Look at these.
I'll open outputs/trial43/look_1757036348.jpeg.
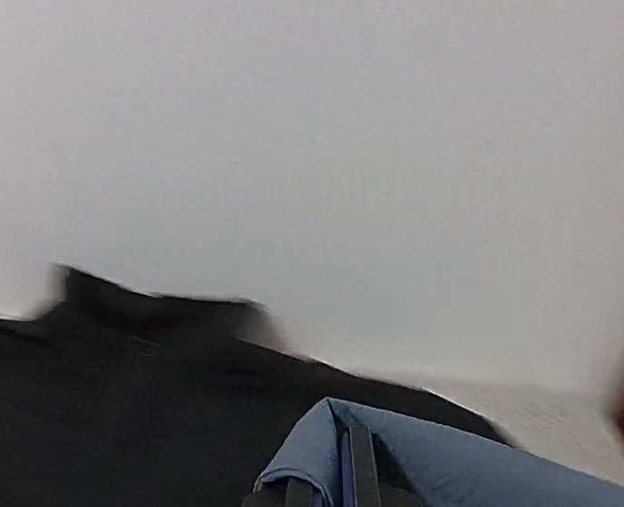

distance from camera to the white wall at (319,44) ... 47.5 cm
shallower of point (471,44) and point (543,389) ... point (471,44)
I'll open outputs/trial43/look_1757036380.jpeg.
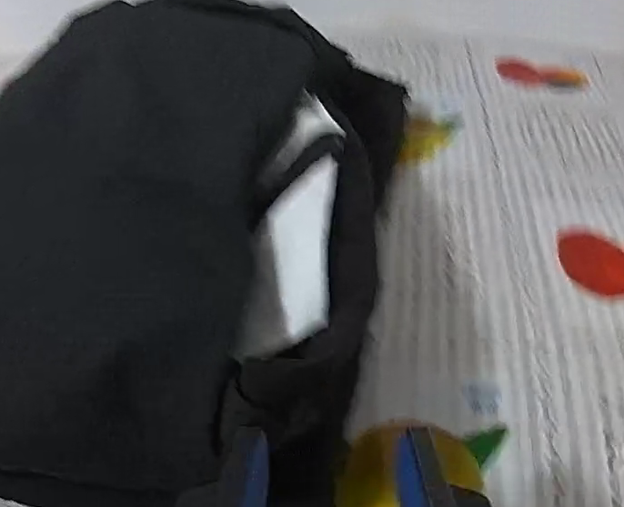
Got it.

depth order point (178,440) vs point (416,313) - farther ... point (416,313)
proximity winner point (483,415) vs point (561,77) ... point (483,415)
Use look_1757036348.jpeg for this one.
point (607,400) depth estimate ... 59.7 cm
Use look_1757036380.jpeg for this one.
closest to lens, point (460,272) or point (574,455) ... point (574,455)
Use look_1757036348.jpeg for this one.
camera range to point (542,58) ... 47.3 cm
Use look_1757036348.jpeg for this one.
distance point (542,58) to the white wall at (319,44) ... 20.7 cm
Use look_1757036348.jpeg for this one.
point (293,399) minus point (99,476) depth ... 10.3 cm
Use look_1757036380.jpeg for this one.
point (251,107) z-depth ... 26.1 cm
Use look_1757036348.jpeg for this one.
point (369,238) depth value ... 53.5 cm
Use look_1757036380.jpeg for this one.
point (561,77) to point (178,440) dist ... 41.8 cm
